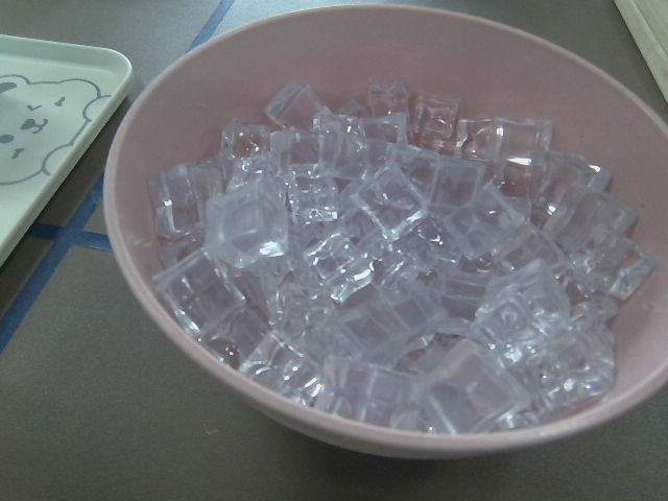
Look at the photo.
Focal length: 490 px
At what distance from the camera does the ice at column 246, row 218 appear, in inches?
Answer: Roughly 6.8 inches.
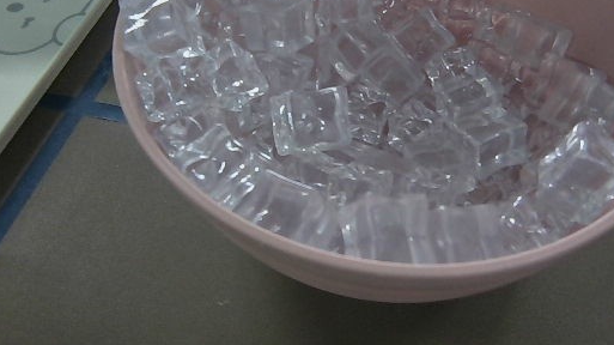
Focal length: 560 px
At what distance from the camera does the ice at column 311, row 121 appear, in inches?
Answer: Roughly 8.2 inches.
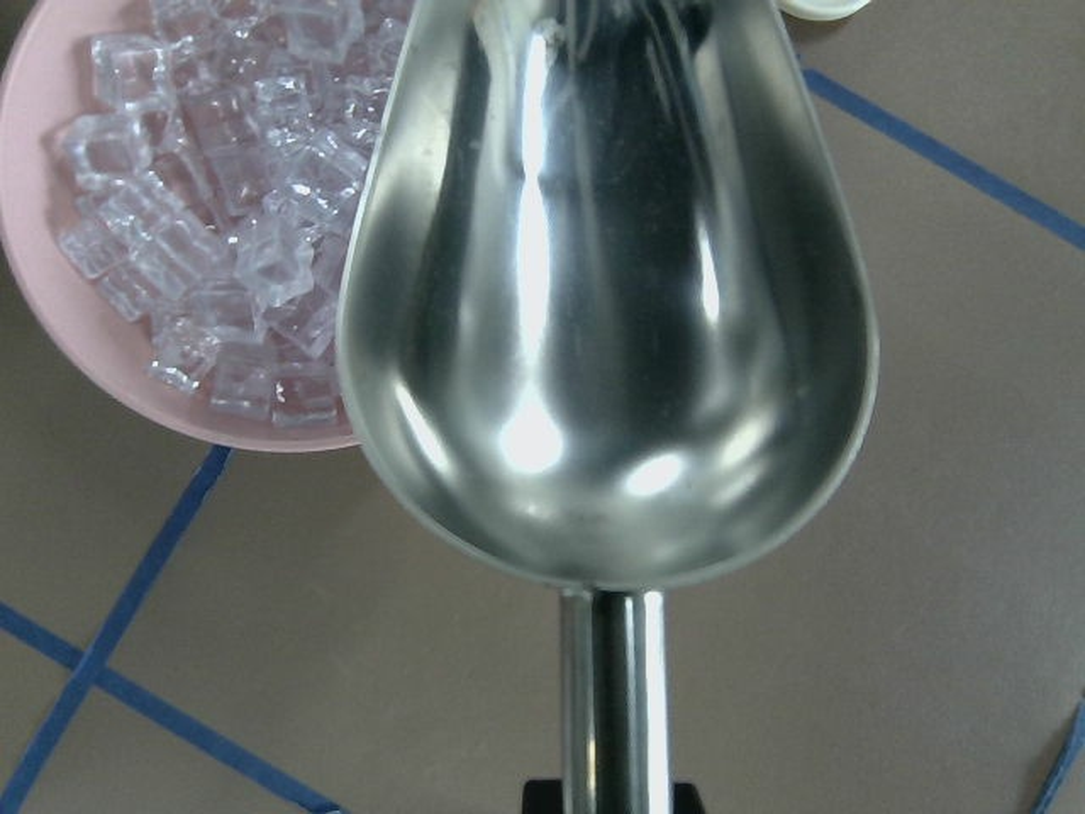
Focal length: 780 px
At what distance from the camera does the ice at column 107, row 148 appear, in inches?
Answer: Roughly 11.1 inches.
